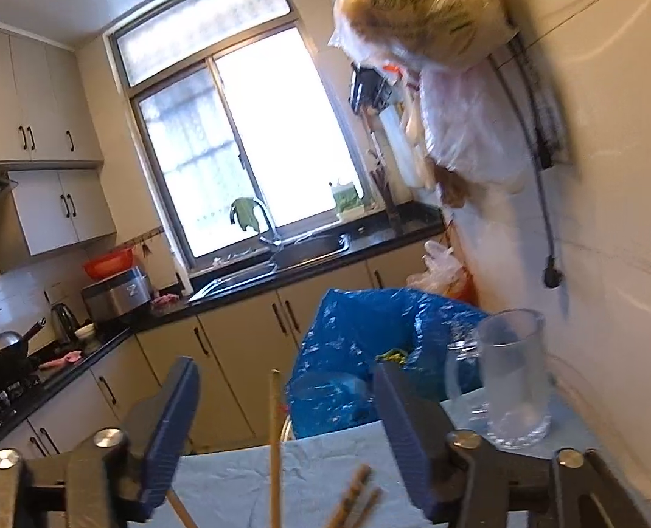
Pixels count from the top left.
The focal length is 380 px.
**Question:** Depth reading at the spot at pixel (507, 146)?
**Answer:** Around 529 millimetres.

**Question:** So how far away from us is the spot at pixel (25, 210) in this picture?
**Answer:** Around 1273 millimetres.

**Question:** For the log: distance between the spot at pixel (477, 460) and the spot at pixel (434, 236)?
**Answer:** Around 1348 millimetres.

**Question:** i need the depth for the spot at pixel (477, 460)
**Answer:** Around 72 millimetres.

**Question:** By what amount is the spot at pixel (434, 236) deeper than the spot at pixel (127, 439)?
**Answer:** Around 1290 millimetres.

